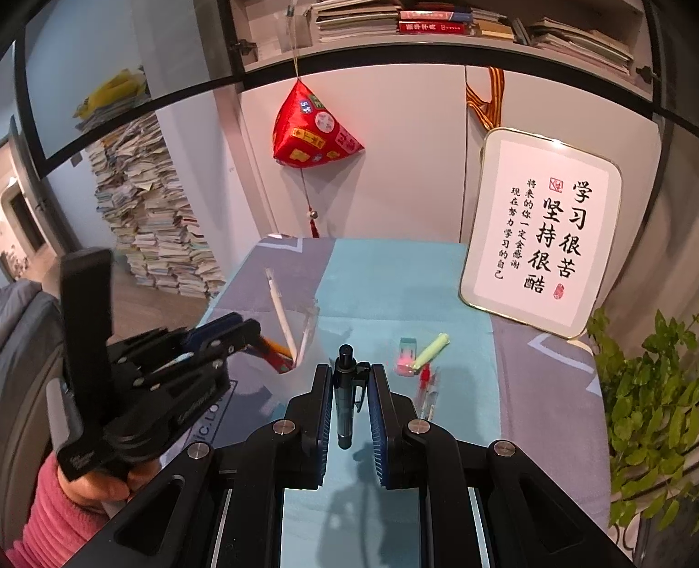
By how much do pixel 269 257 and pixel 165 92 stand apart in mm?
508

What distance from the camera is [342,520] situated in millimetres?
193

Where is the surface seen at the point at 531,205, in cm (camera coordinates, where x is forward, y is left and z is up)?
(28.3, -22.2, 9.9)

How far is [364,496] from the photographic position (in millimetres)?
210

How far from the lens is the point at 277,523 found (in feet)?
0.145

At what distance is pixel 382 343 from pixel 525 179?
274 millimetres

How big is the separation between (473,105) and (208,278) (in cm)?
115.1

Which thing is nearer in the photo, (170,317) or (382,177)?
(382,177)

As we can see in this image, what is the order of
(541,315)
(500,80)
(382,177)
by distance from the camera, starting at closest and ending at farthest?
1. (541,315)
2. (500,80)
3. (382,177)

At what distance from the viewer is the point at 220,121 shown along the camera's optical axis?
0.542 metres

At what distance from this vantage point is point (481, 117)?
1.473ft

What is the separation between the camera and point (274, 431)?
0.073 metres

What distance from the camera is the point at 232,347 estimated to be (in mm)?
179

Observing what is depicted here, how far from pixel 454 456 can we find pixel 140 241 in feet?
5.107

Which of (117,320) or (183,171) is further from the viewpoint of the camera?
(117,320)

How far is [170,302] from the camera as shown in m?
1.272

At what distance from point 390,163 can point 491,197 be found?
1.124ft

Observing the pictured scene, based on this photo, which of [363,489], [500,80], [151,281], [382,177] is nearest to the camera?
[363,489]

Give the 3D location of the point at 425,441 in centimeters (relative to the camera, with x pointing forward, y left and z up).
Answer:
(6.8, -2.1, -4.4)

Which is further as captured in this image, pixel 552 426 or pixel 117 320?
pixel 117 320

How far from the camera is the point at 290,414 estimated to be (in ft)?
0.280

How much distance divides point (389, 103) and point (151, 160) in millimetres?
840

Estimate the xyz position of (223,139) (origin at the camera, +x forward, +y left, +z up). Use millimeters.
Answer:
(575, 305, 357)
